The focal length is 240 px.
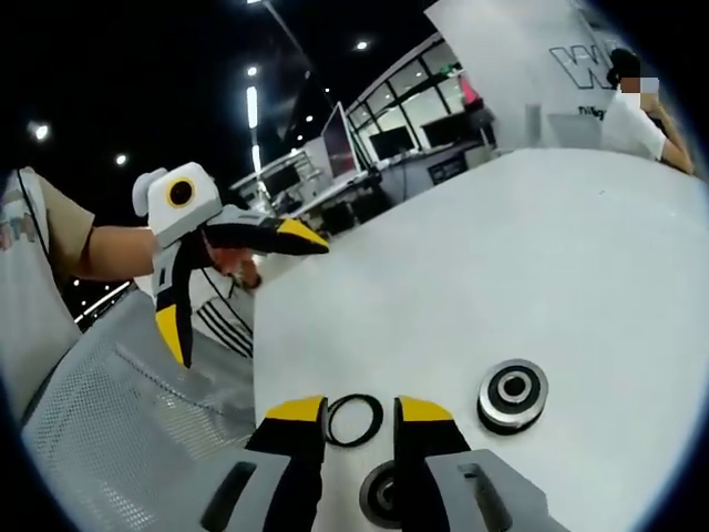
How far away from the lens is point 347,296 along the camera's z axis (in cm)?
30.9

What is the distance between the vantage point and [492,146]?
1747mm

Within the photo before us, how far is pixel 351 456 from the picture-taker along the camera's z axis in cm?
12.3

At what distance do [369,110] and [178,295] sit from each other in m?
4.80

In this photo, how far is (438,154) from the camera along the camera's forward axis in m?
1.71

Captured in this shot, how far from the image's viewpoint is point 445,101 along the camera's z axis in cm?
239.9

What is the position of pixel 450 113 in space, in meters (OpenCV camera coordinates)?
(1.313, -2.370, 2.494)

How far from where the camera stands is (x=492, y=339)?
0.502 feet

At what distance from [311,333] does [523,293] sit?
0.23m

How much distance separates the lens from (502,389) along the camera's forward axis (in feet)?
0.33

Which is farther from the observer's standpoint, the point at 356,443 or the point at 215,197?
the point at 215,197

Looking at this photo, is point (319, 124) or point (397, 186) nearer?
point (397, 186)

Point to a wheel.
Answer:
(381, 494)

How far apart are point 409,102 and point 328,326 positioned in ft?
13.19

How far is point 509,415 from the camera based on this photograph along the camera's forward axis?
88mm

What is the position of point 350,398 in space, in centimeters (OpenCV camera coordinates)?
(-0.5, 9.1, 16.6)

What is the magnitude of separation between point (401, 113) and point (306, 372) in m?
4.23

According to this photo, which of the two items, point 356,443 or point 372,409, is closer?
point 356,443
